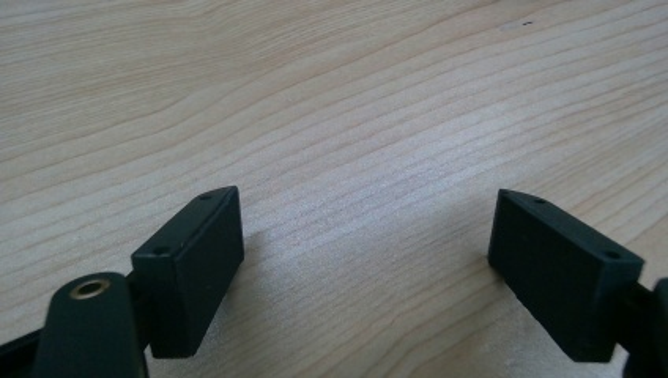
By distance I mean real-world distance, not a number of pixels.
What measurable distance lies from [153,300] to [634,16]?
9.04 inches

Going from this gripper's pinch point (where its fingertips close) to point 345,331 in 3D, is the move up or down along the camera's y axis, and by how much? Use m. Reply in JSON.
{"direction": "down", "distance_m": 0.035}

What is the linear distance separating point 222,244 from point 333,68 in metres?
0.097

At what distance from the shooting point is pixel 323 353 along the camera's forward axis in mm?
98

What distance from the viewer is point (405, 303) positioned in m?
0.105

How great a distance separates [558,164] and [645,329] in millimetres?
82

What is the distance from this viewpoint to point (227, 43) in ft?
0.501

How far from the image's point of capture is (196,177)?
122 millimetres

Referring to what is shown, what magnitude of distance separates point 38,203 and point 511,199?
5.84 inches

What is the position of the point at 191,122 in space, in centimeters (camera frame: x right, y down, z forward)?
(-5.6, -2.6, 13.3)

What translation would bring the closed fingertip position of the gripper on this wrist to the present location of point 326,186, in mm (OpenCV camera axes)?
(-12, -8, 8)

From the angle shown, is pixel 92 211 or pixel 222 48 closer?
pixel 92 211

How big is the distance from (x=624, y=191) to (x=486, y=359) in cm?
8.1

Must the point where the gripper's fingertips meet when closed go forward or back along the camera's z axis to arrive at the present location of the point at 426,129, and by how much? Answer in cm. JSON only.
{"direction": "forward", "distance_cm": 1.9}

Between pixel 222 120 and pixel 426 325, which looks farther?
pixel 222 120

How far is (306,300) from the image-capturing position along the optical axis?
4.12 inches

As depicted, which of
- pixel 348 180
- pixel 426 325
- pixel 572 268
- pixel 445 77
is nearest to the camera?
pixel 572 268

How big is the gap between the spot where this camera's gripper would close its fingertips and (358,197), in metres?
0.008

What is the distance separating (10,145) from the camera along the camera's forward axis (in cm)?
12.6

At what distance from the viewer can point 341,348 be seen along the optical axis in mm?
99

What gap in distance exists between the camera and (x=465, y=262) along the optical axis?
111 millimetres

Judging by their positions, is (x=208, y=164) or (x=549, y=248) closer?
(x=549, y=248)

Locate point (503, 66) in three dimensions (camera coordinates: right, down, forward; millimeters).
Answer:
(74, -53, 148)

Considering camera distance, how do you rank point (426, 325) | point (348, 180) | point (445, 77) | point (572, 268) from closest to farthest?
point (572, 268) < point (426, 325) < point (348, 180) < point (445, 77)

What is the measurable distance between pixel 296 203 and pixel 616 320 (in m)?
0.088

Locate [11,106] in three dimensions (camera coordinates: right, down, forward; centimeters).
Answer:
(-12.8, -3.3, 13.5)

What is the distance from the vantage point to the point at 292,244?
0.112 m
